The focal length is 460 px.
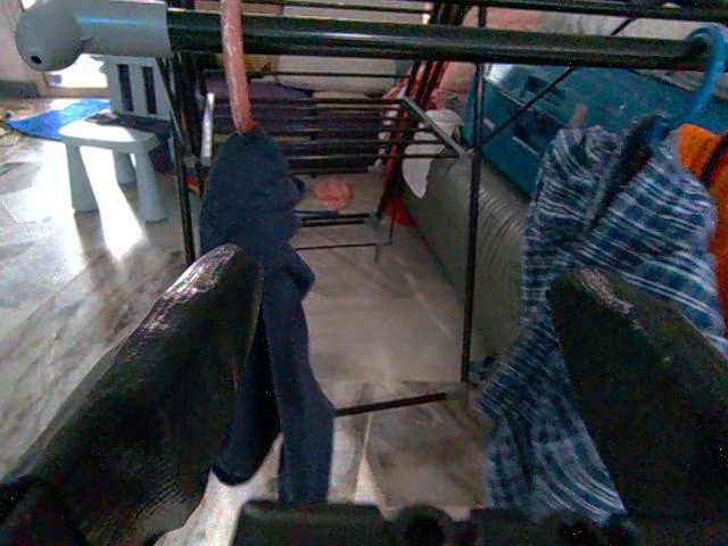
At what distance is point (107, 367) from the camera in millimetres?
63

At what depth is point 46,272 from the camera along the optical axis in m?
1.25

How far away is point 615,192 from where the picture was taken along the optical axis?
33.3 cm

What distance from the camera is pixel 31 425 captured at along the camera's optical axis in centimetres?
89.8

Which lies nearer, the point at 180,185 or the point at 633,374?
the point at 633,374

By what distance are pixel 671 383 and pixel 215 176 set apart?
22.4cm

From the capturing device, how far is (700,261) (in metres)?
0.28

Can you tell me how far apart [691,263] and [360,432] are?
770 mm

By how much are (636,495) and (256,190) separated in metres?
0.21

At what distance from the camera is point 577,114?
767 millimetres

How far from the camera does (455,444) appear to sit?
942 mm

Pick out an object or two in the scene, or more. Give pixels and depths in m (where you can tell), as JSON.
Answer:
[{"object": "blue hook", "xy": [712, 58], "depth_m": 0.275}, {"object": "blue-and-white plaid shirt", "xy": [620, 233], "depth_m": 0.313}, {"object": "garment", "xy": [261, 228]}]

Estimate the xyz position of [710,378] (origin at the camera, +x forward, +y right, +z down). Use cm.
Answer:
(6.4, 4.9, 1.5)

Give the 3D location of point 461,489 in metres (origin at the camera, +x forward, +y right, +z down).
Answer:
(0.866, 0.185, 0.420)

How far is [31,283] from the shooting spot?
3.985 ft

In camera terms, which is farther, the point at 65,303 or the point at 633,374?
the point at 65,303

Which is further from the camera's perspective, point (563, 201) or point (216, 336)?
point (563, 201)

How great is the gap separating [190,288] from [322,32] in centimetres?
19.7
